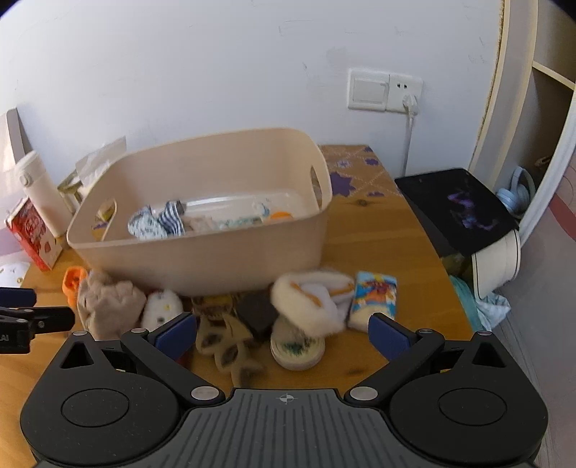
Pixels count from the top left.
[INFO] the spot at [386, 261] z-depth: 0.33 m
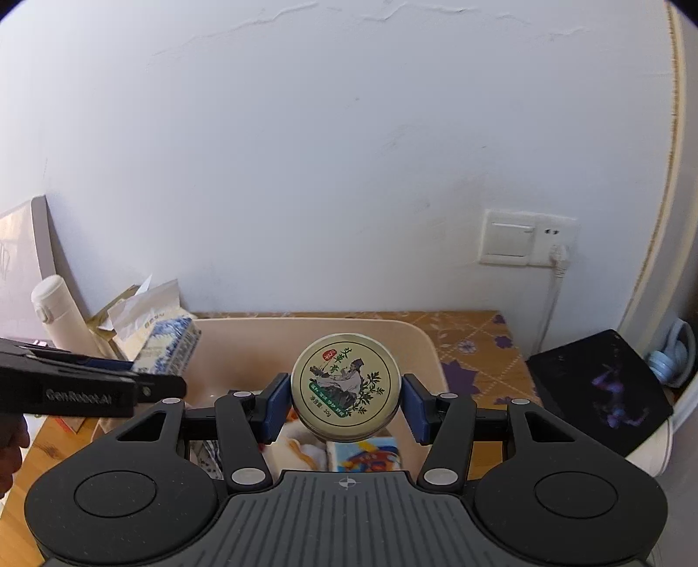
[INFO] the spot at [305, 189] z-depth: 0.42 m
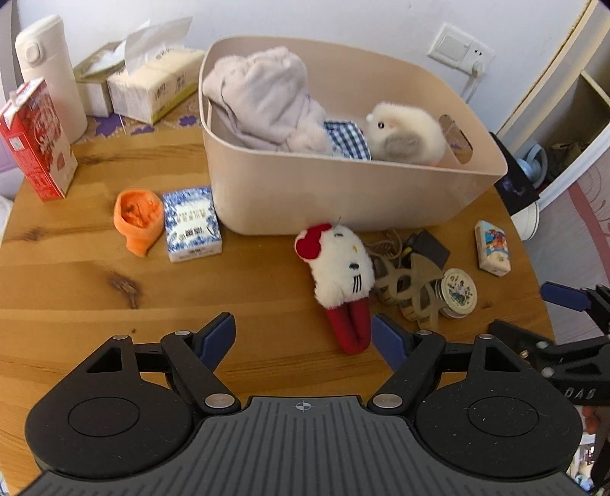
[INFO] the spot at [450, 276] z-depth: 0.28 m
